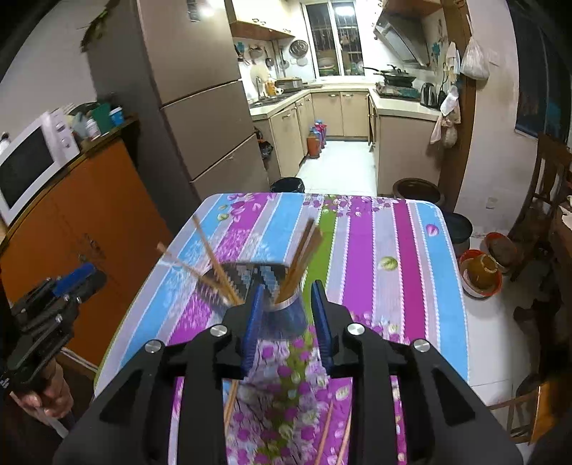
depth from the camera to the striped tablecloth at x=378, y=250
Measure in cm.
46.2 cm
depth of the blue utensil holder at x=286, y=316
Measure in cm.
28.3 cm
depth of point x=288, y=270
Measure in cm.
28.5 cm
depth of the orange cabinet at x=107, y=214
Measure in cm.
68.5 cm
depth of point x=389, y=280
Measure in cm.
40.3 cm
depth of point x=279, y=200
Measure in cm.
66.5 cm
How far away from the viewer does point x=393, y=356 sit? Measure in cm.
6.1 cm
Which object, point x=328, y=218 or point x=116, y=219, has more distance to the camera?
point x=116, y=219
